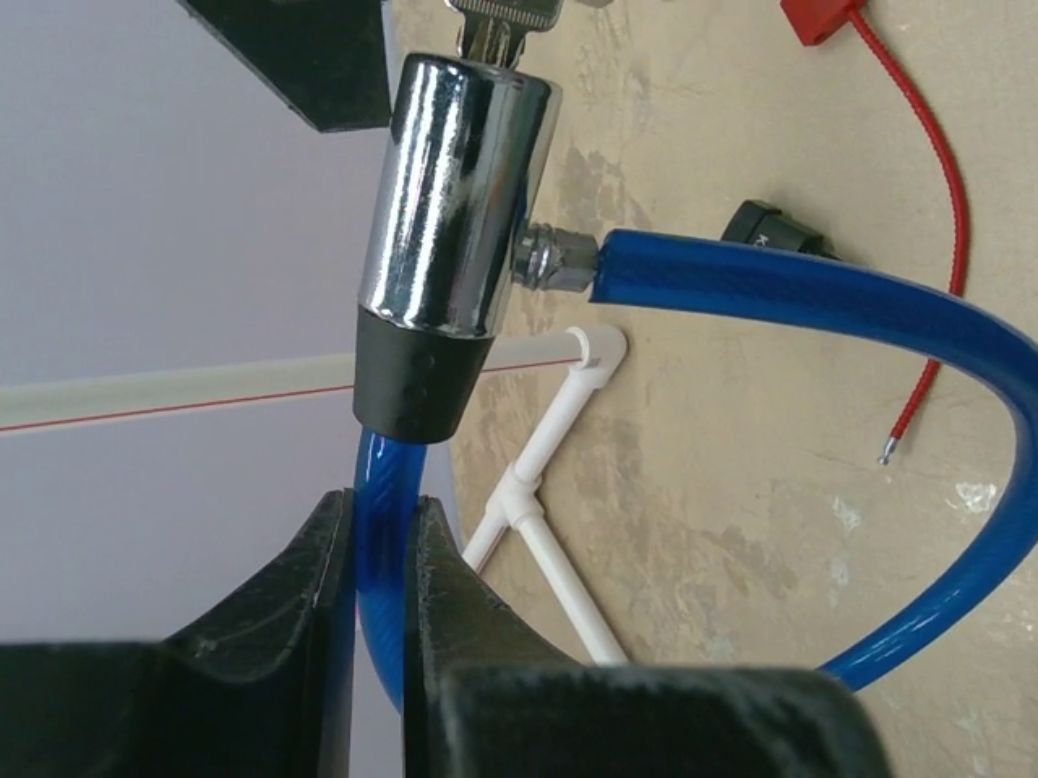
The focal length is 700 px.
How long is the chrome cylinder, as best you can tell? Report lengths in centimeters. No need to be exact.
4 cm.

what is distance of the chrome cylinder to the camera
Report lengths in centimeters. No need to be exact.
9 cm.

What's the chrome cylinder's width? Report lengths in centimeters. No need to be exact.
2 cm.

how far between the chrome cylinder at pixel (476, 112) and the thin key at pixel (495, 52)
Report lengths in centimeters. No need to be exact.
1 cm.

